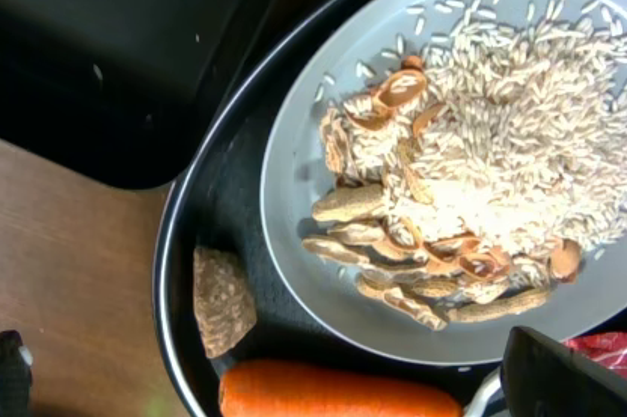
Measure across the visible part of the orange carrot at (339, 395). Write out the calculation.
Actual size ≈ 12.6 cm
Endpoints: (219, 395), (449, 395)
Size in the image = 449 - 219 = 230 px
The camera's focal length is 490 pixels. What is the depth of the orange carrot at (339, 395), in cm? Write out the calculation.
Depth = focal length * actual size / size in the image = 490 * 12.6 / 230 = 26.8 cm
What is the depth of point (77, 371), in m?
0.277
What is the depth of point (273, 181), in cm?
20.2
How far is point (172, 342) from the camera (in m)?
0.237
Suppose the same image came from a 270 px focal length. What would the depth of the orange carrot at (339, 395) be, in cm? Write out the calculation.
Depth = focal length * actual size / size in the image = 270 * 12.6 / 230 = 14.8 cm
